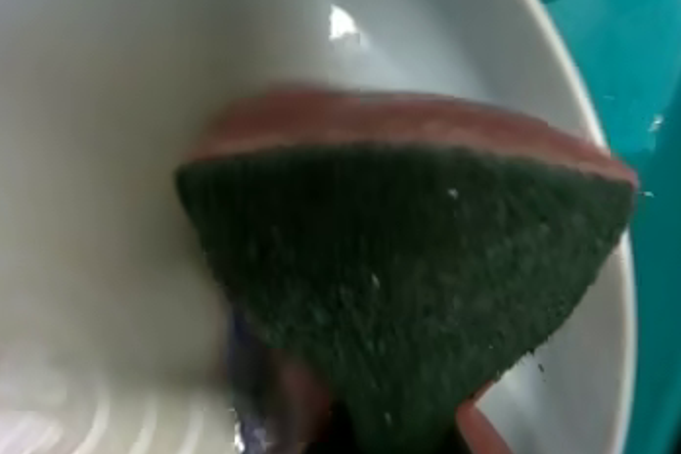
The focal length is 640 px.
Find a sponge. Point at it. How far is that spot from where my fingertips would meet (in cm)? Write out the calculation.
Where the fingertips would meet: pixel (384, 430), depth ≈ 9.5 cm
Sponge: pixel (411, 220), depth ≈ 6.9 cm
Forward = object depth - fingertip depth = 6.9 - 9.5 = -2.6 cm
Right of the fingertips ≈ 0.3 cm
Down from the fingertips ≈ -3.2 cm
Total distance = √(forward² + right² + down²) = √((-2.6)² + 0.3² + (-3.2)²) = 4.1 cm
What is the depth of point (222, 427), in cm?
10.3
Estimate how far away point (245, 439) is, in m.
0.10
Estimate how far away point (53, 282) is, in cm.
9.1
